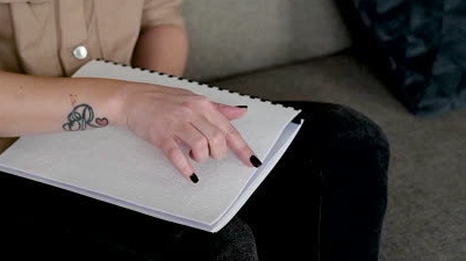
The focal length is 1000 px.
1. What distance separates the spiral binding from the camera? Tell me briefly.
Maybe 1193 millimeters.
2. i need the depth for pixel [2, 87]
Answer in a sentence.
That's 1101 millimeters.
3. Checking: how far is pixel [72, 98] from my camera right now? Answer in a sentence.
It's 1108 millimeters away.
